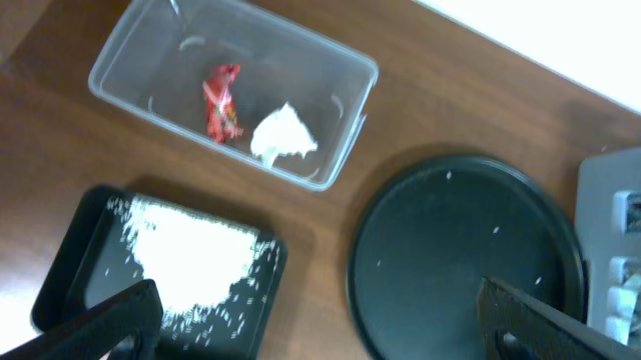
The red snack wrapper — how far ahead of the fingertips along the approach axis in centimeters? No need to be exact. Leave out the unit.

37

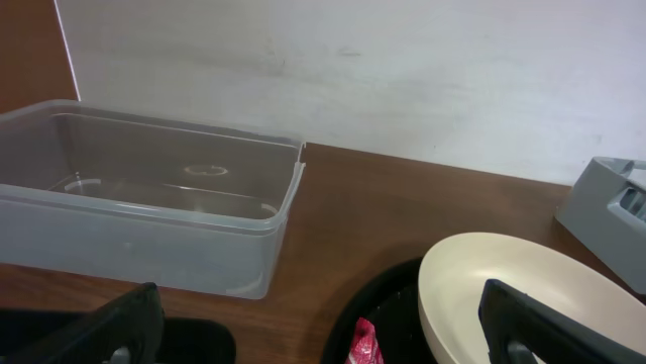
The red snack wrapper — how far ahead of the fingertips along the approach axis in centimeters? No need to be exact. Leave out the unit.

9

